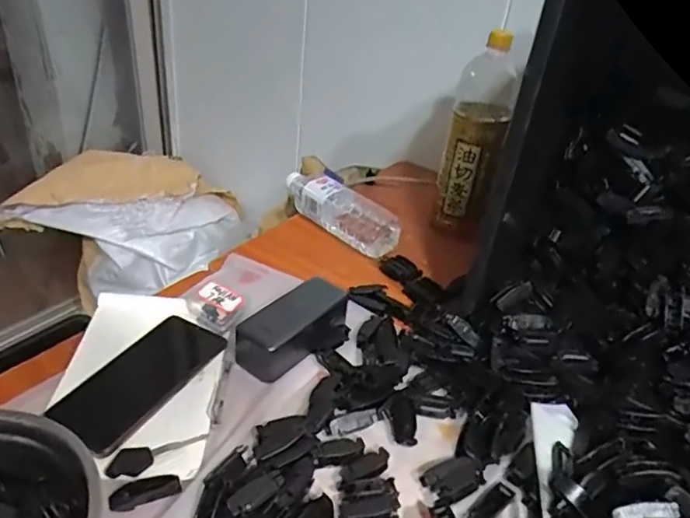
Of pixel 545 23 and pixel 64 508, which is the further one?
pixel 545 23

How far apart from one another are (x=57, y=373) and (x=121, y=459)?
125mm

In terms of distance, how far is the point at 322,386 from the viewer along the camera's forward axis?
1.763ft

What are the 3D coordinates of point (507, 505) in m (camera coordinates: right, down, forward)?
(0.135, 0.205, 0.458)

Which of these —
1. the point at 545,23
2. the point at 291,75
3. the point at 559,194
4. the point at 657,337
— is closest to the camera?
the point at 545,23

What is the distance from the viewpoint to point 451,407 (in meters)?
0.537

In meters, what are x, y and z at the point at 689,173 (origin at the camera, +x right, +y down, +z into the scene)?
(0.375, -0.093, 0.597)

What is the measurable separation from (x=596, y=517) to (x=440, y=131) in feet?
2.282

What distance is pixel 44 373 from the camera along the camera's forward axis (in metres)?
0.528

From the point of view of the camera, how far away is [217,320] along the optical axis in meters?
0.593

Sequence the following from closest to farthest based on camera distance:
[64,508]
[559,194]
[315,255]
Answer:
1. [64,508]
2. [559,194]
3. [315,255]

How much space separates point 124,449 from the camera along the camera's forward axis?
0.464 m

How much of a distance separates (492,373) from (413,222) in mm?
415

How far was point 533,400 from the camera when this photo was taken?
0.530 meters

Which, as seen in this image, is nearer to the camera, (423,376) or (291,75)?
(423,376)

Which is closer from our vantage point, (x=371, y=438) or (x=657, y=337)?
(x=371, y=438)

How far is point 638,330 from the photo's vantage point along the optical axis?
57.0cm

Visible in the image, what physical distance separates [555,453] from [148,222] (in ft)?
3.027

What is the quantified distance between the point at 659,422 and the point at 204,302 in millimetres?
470

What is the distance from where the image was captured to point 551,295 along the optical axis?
0.622 metres

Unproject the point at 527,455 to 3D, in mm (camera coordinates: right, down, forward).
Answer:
(163, 175, 490)

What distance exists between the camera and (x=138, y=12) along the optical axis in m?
0.990

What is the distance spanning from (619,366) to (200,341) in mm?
418
